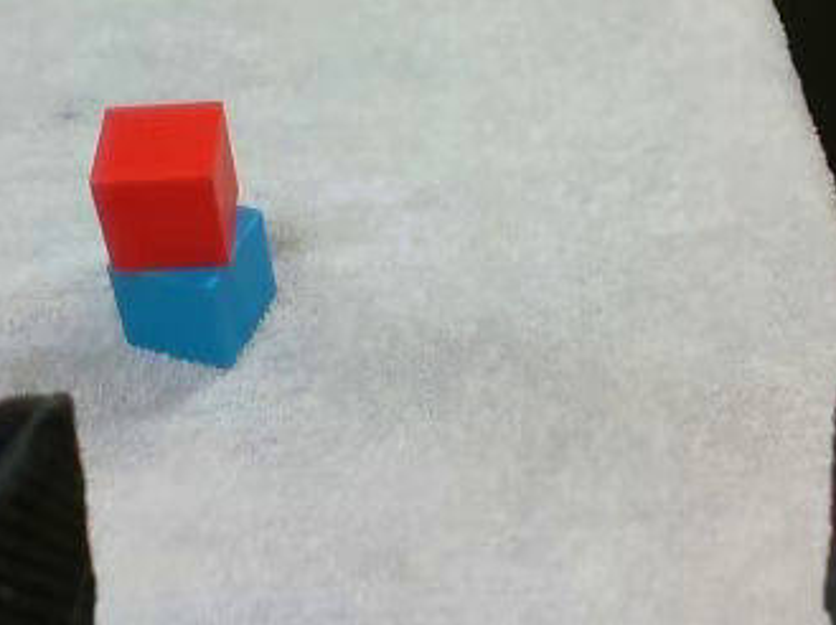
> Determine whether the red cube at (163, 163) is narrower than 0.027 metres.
No
